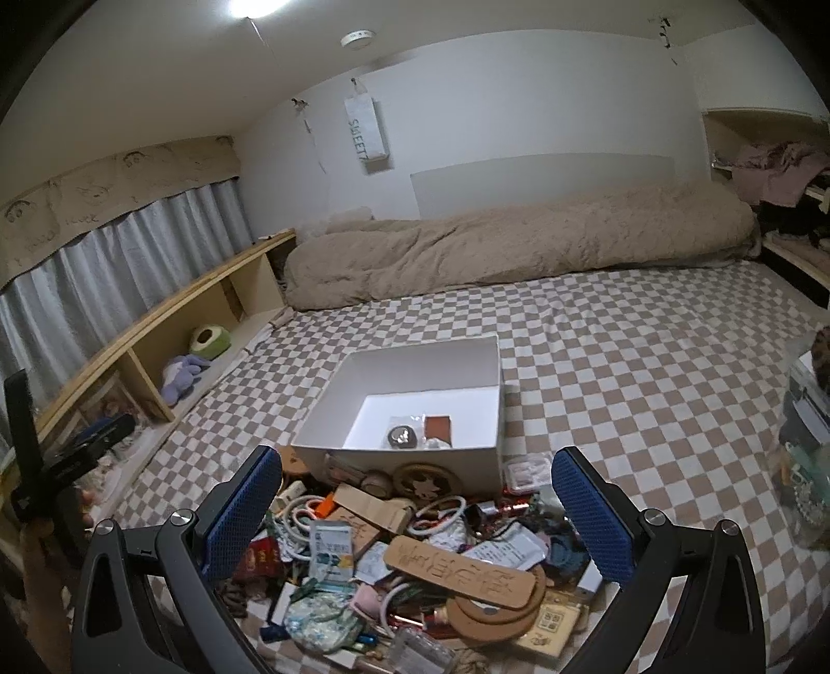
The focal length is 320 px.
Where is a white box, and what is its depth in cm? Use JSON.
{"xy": [454, 377], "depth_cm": 63.0}
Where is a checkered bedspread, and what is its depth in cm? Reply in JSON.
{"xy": [655, 370], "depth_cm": 50.9}
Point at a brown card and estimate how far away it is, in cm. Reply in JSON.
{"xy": [499, 586], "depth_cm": 25.1}
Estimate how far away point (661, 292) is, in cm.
71.9
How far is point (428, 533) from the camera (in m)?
0.339
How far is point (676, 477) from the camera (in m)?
0.323
